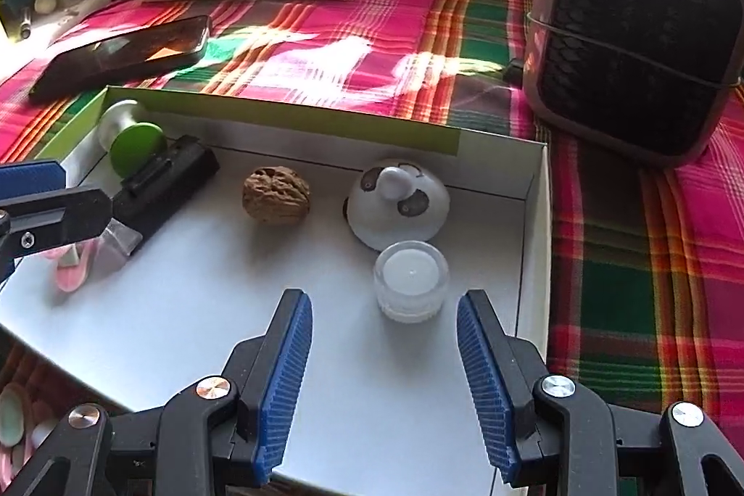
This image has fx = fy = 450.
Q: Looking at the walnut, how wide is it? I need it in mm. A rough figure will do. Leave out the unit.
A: 29
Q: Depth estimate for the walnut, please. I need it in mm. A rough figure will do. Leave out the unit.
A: 177
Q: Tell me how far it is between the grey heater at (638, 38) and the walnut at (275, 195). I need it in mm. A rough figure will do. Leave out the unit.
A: 180
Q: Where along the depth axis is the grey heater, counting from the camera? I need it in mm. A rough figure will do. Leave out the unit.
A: 177
